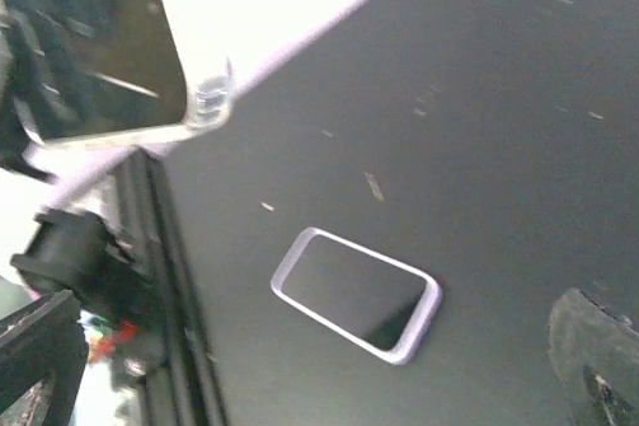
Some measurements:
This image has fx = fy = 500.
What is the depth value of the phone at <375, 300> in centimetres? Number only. 43.8
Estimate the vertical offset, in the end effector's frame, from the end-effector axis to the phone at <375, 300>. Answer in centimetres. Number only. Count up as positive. -24.4
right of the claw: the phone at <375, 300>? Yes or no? yes
